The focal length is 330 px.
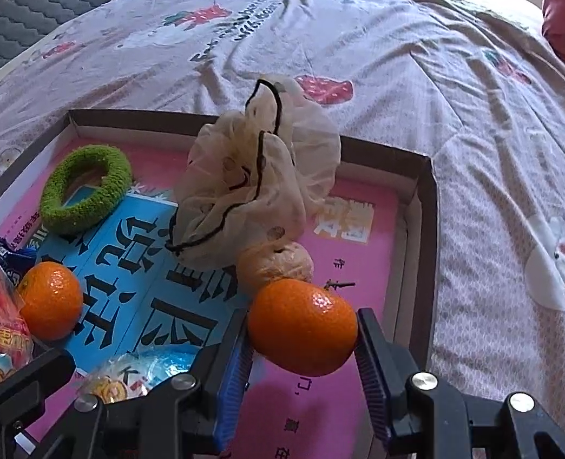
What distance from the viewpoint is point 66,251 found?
0.180 metres

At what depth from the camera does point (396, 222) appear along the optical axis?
18.1cm

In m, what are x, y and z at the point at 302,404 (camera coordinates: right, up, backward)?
(0.007, -0.072, -0.124)

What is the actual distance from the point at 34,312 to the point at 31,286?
0.043 ft

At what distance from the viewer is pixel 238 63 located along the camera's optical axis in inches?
12.41

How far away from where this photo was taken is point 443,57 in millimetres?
326

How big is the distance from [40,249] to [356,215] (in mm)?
210

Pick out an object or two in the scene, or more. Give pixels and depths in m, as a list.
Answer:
- orange [302, 325]: 0.099 m

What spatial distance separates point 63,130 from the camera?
0.246 meters

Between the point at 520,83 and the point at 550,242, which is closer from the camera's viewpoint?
the point at 550,242

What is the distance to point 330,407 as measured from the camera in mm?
122

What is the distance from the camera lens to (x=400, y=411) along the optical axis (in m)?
0.070

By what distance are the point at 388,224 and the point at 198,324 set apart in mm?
114

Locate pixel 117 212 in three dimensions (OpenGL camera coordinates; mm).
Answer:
(-108, 11, -198)

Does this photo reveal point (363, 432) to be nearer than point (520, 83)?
Yes

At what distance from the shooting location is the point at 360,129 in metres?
0.247

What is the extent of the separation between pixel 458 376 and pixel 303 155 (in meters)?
0.127

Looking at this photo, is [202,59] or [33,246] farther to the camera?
[202,59]
